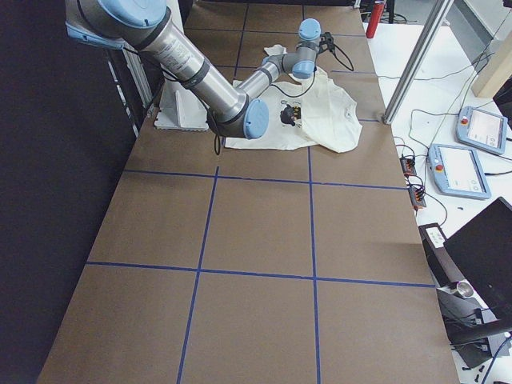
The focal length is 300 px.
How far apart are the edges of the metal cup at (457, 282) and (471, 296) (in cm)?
6.6
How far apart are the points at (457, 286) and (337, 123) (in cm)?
83.3
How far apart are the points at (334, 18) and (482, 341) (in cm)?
201.2
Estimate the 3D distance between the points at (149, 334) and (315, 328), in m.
0.513
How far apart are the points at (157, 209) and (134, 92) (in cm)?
59.1
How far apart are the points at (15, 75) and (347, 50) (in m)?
1.698
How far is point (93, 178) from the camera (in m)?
1.111
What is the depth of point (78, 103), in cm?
98.3
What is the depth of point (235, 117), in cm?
81.8
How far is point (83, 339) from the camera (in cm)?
89.7
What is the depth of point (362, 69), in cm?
170.9
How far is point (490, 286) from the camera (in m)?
0.891
